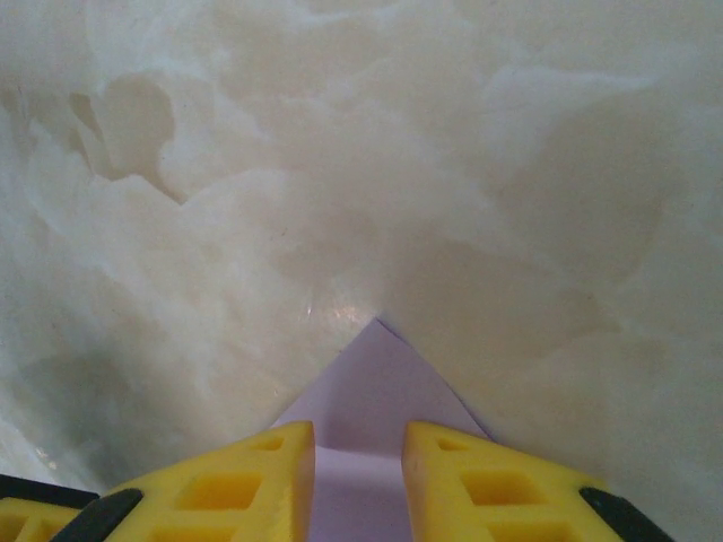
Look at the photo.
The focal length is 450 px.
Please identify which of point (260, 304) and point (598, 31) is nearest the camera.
Point (598, 31).
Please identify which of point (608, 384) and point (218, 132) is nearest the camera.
Point (608, 384).
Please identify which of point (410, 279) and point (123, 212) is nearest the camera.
Point (410, 279).
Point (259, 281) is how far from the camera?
~101 millimeters.
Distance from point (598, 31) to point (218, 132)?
~73 millimeters.
